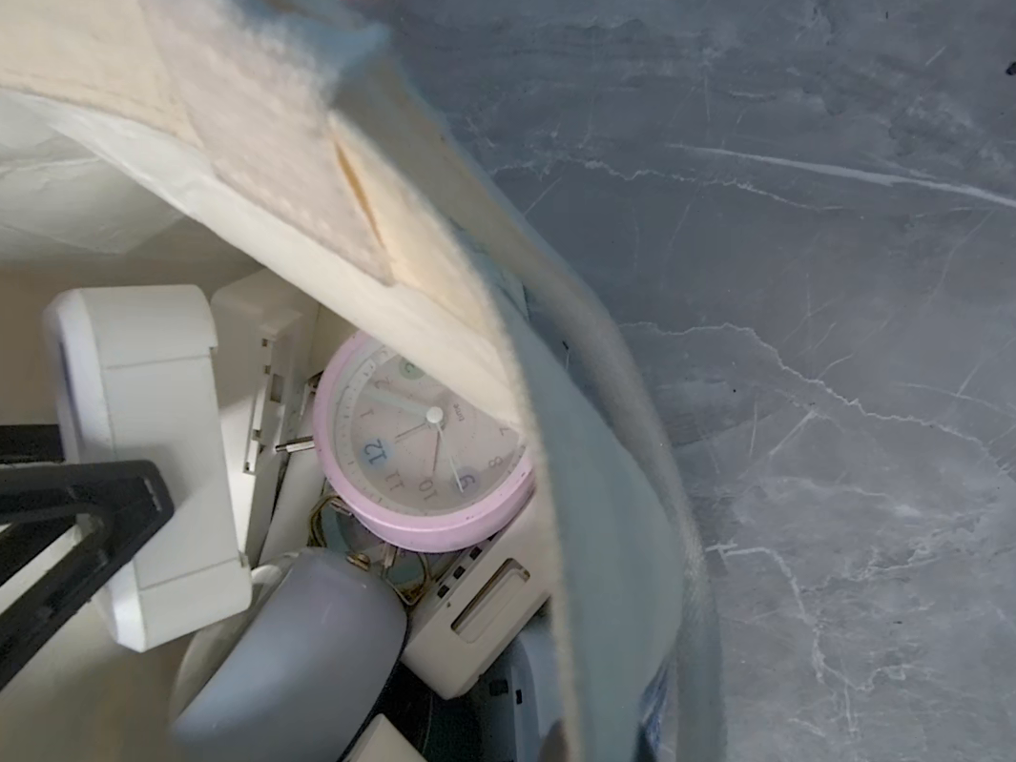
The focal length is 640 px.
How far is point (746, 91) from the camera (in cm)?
36.2
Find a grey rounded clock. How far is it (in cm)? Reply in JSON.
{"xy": [293, 673], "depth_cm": 22.8}
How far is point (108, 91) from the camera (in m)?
0.102
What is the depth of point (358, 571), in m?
0.260
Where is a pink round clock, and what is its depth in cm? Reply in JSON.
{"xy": [426, 436], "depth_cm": 25.3}
